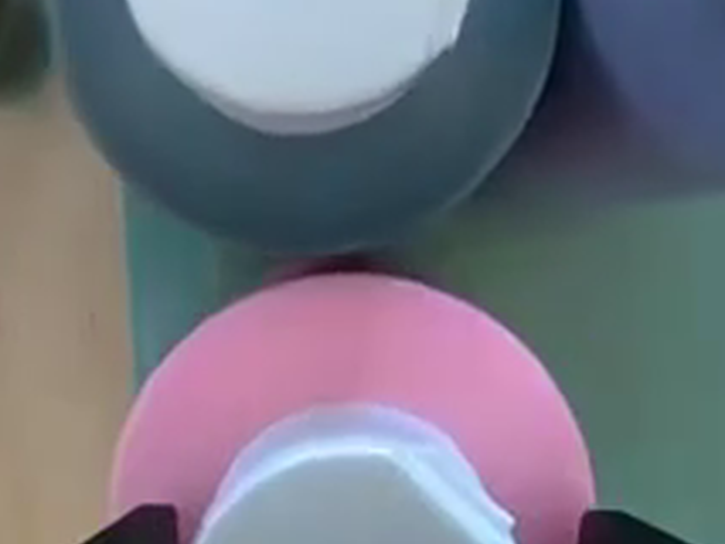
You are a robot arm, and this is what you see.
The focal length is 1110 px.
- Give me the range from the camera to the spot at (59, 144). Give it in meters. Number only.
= 0.241
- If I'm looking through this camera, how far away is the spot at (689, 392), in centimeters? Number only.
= 24.8
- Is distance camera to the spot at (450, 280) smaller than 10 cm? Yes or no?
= No
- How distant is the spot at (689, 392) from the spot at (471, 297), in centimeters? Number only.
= 5.2
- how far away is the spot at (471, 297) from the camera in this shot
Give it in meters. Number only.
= 0.245
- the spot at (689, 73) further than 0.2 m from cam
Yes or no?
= No
